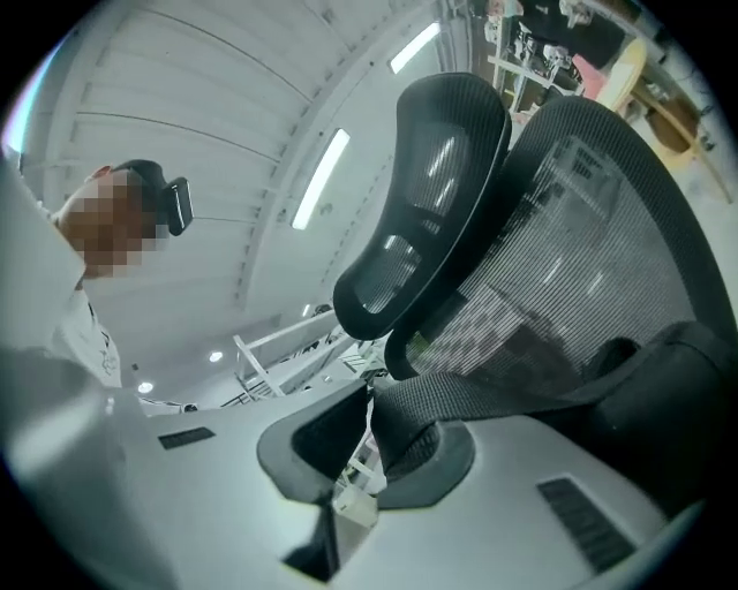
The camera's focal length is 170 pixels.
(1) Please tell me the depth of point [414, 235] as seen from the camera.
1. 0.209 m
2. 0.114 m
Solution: 1
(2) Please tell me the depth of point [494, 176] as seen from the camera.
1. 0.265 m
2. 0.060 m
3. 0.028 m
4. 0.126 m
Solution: 4
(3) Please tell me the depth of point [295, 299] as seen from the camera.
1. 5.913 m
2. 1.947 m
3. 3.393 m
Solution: 3
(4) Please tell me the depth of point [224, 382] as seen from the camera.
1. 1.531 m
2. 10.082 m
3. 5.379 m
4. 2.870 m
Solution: 3
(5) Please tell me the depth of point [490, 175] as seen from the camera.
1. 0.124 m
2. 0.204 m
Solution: 1
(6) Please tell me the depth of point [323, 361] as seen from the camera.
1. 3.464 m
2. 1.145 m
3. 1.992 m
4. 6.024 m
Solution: 3
